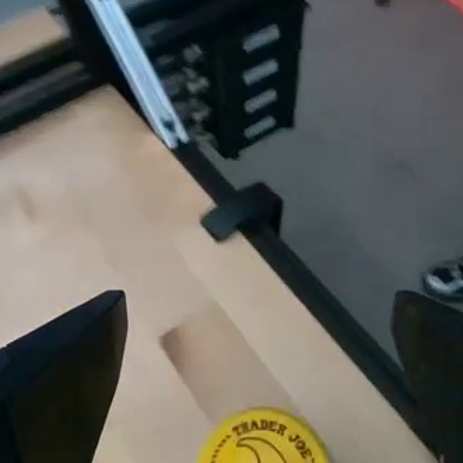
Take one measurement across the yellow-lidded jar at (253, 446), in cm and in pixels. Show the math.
True span ~ 4.2 cm
Edge pixels: (203, 446), (323, 446)
Span in pixels = 323 - 203 = 120 px
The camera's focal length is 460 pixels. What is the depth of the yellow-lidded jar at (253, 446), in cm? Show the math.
Depth = focal length * true span / span in pixels = 460 * 4.2 / 120 = 16.1 cm
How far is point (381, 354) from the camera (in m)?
0.278
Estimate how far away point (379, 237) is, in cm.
123.6
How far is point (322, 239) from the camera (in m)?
1.249
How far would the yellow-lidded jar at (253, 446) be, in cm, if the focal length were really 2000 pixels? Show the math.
Depth = focal length * true span / span in pixels = 2000 * 4.2 / 120 = 70.0 cm
